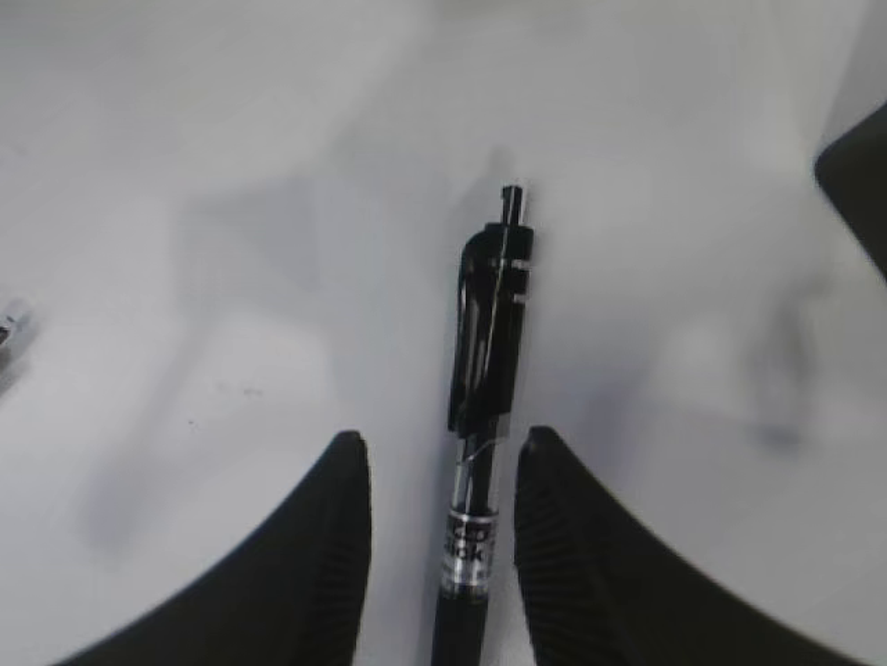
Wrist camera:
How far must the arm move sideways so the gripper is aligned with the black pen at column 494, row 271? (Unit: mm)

13 mm to the right.

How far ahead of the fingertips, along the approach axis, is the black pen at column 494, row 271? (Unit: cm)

4.3 cm.

